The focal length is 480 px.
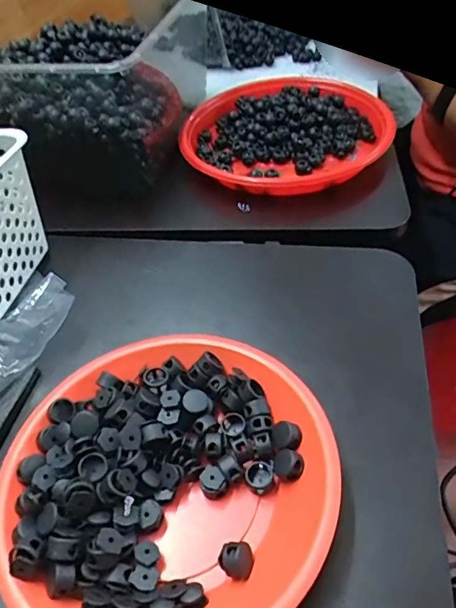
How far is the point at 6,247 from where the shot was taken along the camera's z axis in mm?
394

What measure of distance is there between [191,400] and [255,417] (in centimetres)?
4.3

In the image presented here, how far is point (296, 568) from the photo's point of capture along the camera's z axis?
0.257 metres

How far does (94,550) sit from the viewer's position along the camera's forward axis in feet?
0.807

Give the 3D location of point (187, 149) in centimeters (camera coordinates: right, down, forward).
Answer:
(-4.5, -17.2, 53.1)

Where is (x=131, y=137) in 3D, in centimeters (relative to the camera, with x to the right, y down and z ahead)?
(-9.5, -16.4, 47.1)

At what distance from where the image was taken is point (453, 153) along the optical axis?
623 millimetres

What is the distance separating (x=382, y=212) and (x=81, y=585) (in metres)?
0.383

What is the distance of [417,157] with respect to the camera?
2.131ft

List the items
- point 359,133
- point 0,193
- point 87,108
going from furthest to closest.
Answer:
point 359,133, point 87,108, point 0,193

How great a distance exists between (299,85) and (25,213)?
1.126 feet

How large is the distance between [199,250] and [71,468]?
0.799 feet

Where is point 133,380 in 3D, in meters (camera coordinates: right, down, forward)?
(-0.067, 0.054, 0.338)

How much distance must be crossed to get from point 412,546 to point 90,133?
1.443 ft

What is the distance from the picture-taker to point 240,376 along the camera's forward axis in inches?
12.83

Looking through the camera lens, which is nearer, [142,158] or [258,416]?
[258,416]

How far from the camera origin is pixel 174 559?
0.890 feet

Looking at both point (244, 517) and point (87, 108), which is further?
point (87, 108)

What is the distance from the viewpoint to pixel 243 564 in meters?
0.252

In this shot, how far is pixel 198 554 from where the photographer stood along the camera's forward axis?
270 mm

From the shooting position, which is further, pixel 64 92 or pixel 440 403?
pixel 440 403

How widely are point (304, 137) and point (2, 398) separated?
39.3 centimetres

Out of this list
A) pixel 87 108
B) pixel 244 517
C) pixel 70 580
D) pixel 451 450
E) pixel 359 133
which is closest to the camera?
pixel 70 580
